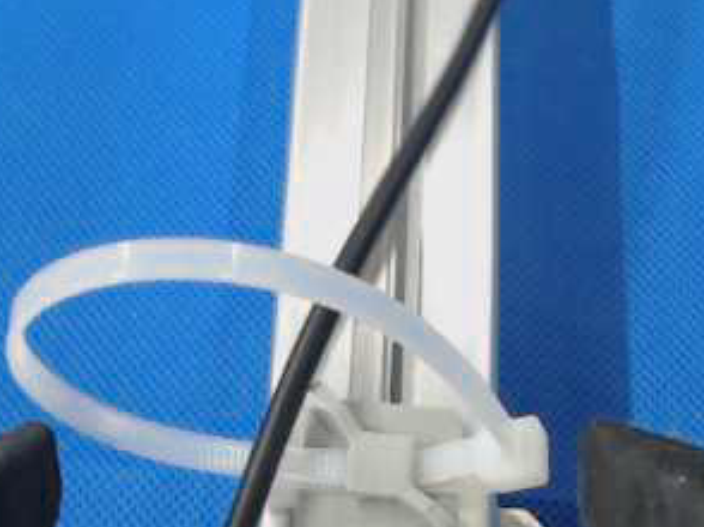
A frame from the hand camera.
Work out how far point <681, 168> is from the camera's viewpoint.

0.249 m, roughly.

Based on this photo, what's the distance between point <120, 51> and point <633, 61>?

Straight line: 0.085 m.

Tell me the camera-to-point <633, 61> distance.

It's roughly 0.260 m from the lens.

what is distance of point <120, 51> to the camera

Point <120, 51> sits about 0.261 m away.

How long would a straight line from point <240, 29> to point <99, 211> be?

Somewhere around 0.042 m.

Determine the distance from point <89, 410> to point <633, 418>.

~0.086 m

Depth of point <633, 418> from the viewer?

It's 0.224 m away.

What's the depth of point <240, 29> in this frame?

About 0.264 m.

